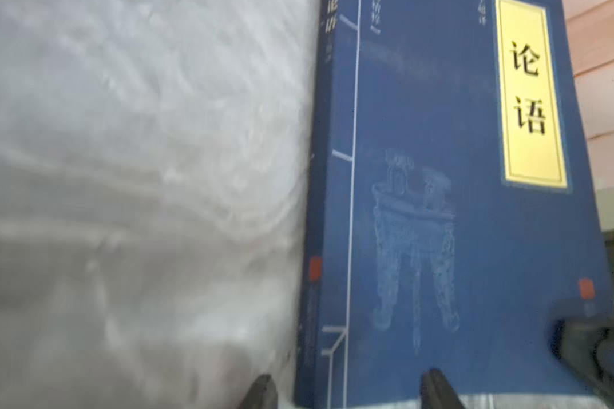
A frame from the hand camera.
> Is the book located at <456, 241> still farther away than 0.03 m along the line the tool tip is pointing?
Yes.
> Starting from the current fingertip position, how should the arm move in the gripper frame to reach the yellow label located at <533, 149>? No need to be exact. Use a full sentence.
The yellow label located at <533, 149> is 0.09 m to the right, 0.02 m up and 0.10 m forward.
> Q: lateral offset of the book located at <456, 241> from the end effector's fingertips. No need to be exact. Tell me briefly.
Something like 0.04 m to the right.
